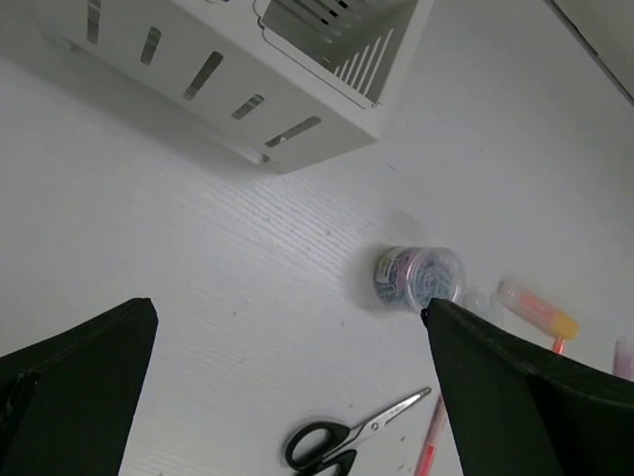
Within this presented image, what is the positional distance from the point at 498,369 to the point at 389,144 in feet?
1.12

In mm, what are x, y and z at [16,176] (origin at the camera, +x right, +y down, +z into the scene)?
(-189, -39, 283)

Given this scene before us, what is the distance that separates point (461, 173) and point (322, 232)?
0.17 metres

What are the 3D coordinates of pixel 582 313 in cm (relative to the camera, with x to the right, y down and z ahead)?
(31.7, 9.0, 54.2)

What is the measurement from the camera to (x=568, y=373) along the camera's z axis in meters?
0.08

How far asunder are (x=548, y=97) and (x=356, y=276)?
318 millimetres

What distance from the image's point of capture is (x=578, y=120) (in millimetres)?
541

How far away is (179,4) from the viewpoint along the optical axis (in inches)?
8.11

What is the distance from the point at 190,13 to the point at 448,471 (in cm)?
45.2

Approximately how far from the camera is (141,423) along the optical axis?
1.029 ft

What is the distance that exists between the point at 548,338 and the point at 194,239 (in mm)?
409

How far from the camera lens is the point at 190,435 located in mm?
329

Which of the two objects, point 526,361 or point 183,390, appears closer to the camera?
point 526,361

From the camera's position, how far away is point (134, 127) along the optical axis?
1.037ft

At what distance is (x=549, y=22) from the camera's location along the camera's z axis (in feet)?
1.71

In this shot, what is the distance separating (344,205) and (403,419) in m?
0.21

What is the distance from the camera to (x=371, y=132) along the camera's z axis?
0.825 ft

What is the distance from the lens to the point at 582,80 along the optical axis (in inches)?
21.47

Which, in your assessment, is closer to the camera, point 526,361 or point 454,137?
point 526,361

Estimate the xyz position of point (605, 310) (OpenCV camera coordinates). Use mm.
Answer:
(357, 89, 563)

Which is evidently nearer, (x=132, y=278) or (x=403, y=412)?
(x=132, y=278)

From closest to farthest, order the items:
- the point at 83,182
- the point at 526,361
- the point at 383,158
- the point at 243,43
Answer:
the point at 526,361 → the point at 243,43 → the point at 83,182 → the point at 383,158

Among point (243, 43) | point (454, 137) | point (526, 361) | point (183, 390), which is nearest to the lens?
point (526, 361)
